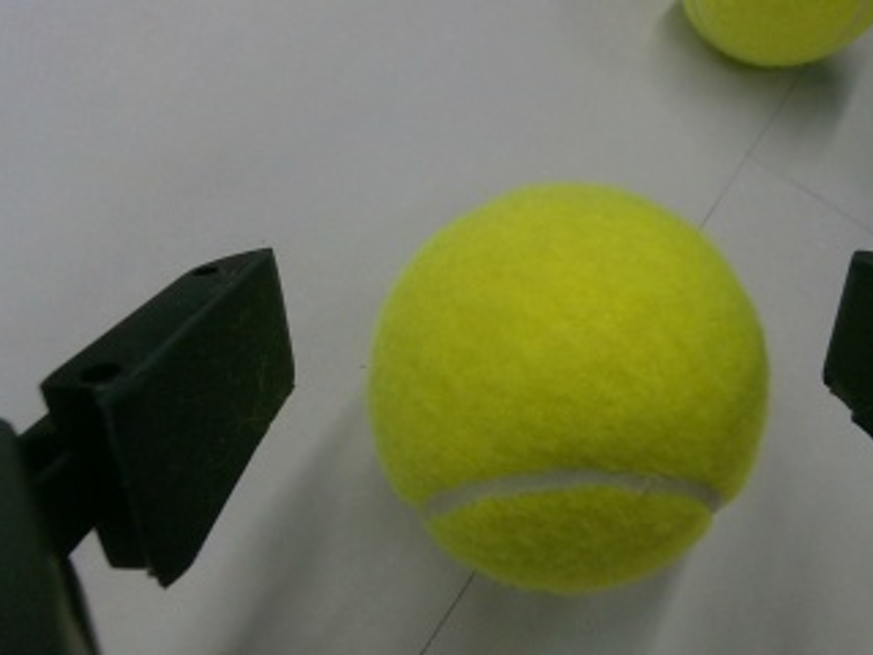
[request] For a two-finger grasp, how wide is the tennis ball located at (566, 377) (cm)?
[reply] 5.8 centimetres
